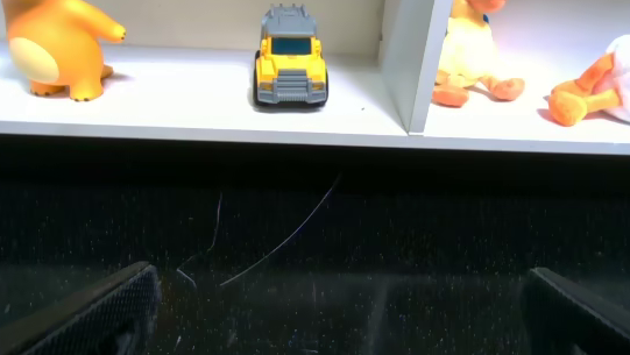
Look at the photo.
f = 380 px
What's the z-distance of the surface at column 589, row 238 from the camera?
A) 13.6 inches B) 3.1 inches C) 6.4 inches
A
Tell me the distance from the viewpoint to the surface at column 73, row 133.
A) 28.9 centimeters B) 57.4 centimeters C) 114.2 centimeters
A
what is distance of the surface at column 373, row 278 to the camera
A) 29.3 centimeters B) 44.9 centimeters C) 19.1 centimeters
A
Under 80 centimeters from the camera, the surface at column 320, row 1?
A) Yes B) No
A
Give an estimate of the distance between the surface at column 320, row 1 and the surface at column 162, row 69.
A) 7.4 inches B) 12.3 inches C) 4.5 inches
A
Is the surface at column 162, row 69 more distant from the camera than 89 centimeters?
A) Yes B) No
B
